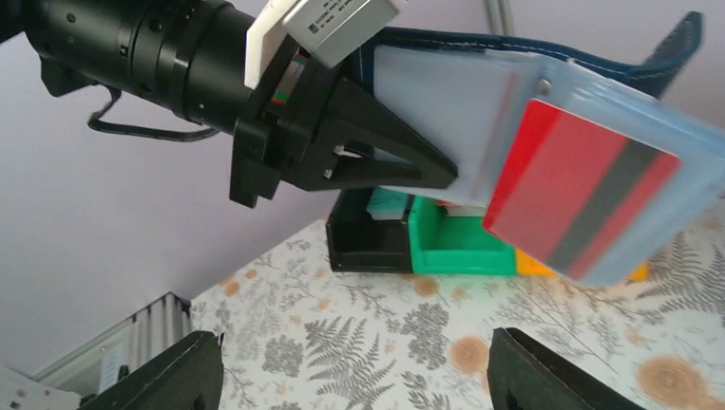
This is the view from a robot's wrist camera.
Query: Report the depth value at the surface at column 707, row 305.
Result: 15.3 inches
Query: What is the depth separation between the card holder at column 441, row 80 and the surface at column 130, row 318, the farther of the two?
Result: 21.0 inches
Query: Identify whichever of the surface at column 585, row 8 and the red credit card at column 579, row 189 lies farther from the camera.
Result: The surface at column 585, row 8
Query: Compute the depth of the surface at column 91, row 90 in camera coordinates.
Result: 20.1 inches
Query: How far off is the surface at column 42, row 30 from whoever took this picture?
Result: 6.6 inches
